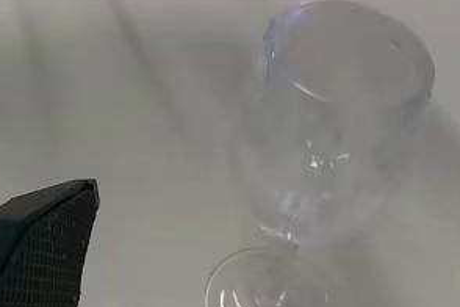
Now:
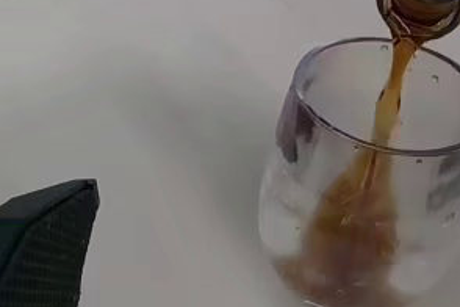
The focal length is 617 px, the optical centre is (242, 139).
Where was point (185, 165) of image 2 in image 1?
[183, 93]
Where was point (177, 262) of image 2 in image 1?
[163, 181]
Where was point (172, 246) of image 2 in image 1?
[160, 166]
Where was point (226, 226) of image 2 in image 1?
[212, 154]
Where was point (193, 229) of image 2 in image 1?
[181, 153]
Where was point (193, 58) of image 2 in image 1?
out of view
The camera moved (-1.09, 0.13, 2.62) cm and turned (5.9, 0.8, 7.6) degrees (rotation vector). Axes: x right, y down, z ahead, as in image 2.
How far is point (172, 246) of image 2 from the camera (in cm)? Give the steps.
Match in image 1: (160, 166)
Lens distortion: small
Without the rotation = (160, 166) rotated by (-5.9, -0.8, -7.6) degrees = (159, 241)
Shift in x = 159 - 172 = -13 px
Pixels from centre = 159 - 242 = -83 px
Depth = (focal length * move right - pixels from centre * move ahead) / shift = (617 * (-1.09) - (-83) * 2.62) / (-13) = (-672.53 - (-217.46)) / (-13) = -455.07 / (-13) = 35.0 cm
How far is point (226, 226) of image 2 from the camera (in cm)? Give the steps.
Match in image 1: (212, 154)
Lens distortion: small
Without the rotation = (212, 154) rotated by (-5.9, -0.8, -7.6) degrees = (210, 222)
Shift in x = 210 - 226 = -16 px
Pixels from centre = 210 - 242 = -32 px
Depth = (focal length * move right - pixels from centre * move ahead) / shift = (617 * (-1.09) - (-32) * 2.62) / (-16) = (-672.53 - (-83.84)) / (-16) = -588.69 / (-16) = 36.8 cm
